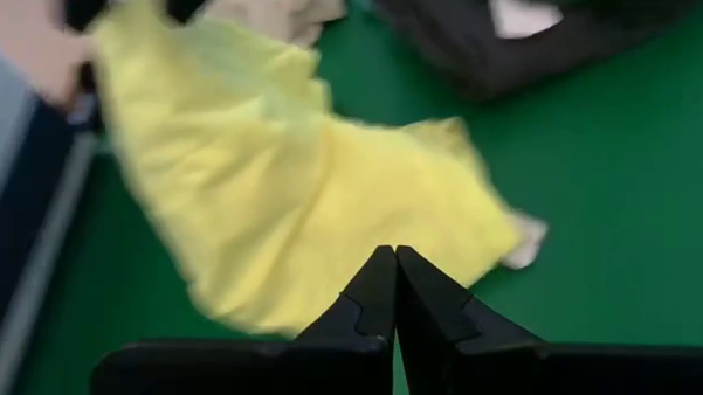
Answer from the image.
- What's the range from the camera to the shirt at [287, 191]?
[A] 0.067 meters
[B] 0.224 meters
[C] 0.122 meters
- [B] 0.224 meters
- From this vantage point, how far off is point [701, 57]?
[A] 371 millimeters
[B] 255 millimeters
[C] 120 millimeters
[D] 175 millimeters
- [B] 255 millimeters
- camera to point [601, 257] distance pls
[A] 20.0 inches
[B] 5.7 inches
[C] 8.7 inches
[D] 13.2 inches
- [C] 8.7 inches
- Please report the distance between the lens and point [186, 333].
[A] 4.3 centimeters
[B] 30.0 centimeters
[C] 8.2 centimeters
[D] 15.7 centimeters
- [B] 30.0 centimeters
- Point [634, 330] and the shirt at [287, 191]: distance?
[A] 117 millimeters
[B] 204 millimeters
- [B] 204 millimeters
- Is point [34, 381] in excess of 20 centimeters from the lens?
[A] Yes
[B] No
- [A] Yes
